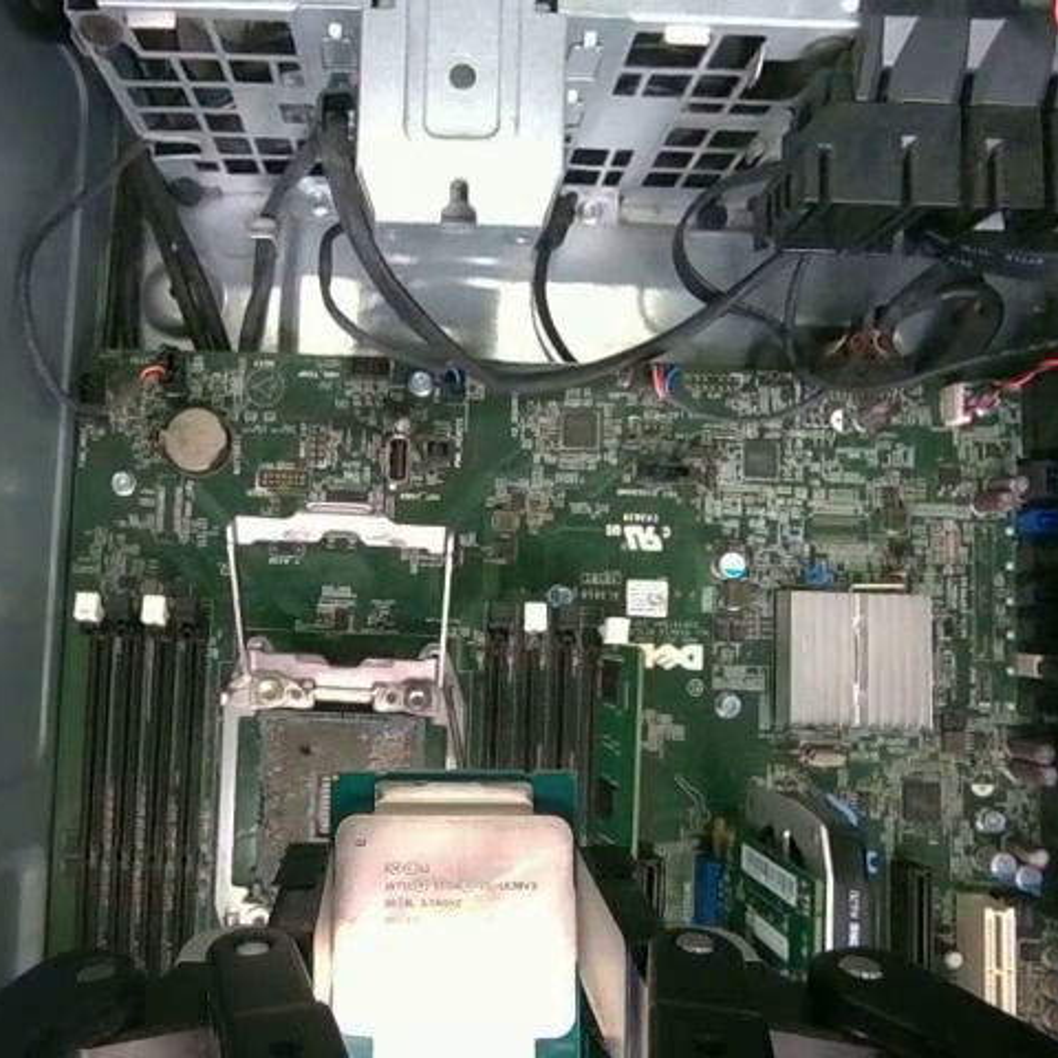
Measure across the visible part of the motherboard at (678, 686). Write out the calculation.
Physical size: about 30.9 cm
Edges: (64, 645), (1045, 712)
Size in pixels = sqrt((1045 - 64)^2 + (712 - 645)^2) = 983 px
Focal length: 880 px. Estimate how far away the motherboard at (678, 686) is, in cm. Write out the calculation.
Distance from the camera = focal length * physical size / size in pixels = 880 * 30.9 / 983 = 27.7 cm
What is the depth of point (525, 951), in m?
0.154
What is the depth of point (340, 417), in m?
0.283
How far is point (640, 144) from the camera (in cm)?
26.6
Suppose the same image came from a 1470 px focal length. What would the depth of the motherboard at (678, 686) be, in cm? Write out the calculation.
Distance from the camera = focal length * physical size / size in pixels = 1470 * 30.9 / 983 = 46.2 cm
